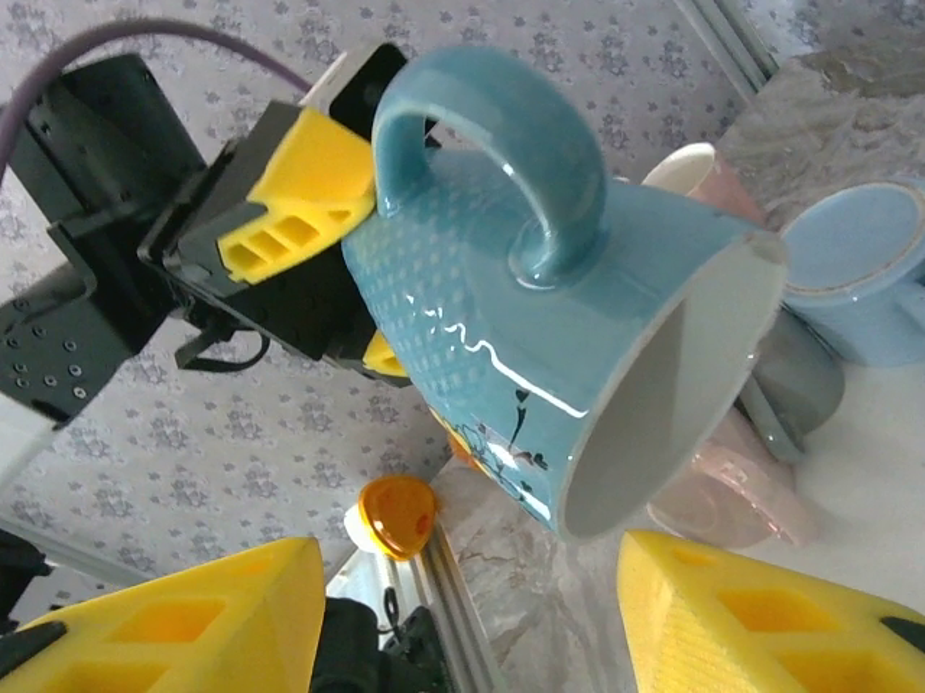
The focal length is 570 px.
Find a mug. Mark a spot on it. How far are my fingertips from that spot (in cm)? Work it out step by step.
Where the fingertips would meet: at (470, 560), depth ~ 9.3 cm
Mug: at (549, 332), depth ~ 10.5 cm
Forward = object depth - fingertip depth = 10.5 - 9.3 = 1.2 cm
Right of the fingertips ~ 1.5 cm
Down from the fingertips ~ -3.8 cm
Total distance = sqrt(forward**2 + right**2 + down**2) = sqrt(1.2**2 + 1.5**2 + (-3.8)**2) = 4.3 cm
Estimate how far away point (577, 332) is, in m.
0.101
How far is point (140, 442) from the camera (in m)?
0.673
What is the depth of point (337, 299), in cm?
23.7
